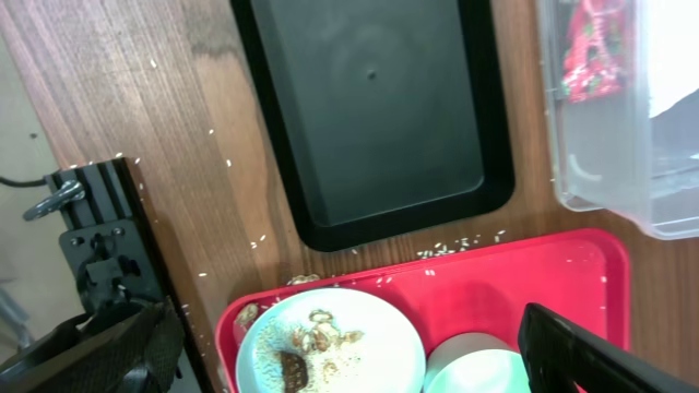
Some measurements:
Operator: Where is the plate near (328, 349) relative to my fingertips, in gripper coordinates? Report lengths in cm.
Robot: Left: 2.2 cm, then down: 22.1 cm, then forward: 18.0 cm.
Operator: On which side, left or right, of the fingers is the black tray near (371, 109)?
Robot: Right.
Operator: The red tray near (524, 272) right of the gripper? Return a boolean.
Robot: True
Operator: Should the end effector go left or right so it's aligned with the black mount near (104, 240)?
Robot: Left.
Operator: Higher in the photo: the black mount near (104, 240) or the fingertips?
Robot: The black mount near (104, 240).
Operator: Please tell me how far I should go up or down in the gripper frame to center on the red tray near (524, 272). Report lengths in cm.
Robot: Down: 15.4 cm.
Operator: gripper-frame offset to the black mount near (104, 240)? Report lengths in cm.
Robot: Left: 21.5 cm, then down: 9.8 cm, then forward: 18.8 cm.
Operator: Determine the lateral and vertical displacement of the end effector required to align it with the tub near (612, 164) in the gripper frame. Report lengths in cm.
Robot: Right: 20.2 cm, then down: 2.4 cm.
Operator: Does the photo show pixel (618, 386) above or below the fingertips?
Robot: Below.
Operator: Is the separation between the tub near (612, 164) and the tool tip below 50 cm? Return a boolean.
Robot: True
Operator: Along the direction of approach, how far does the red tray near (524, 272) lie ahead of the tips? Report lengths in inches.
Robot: 8.6 in.
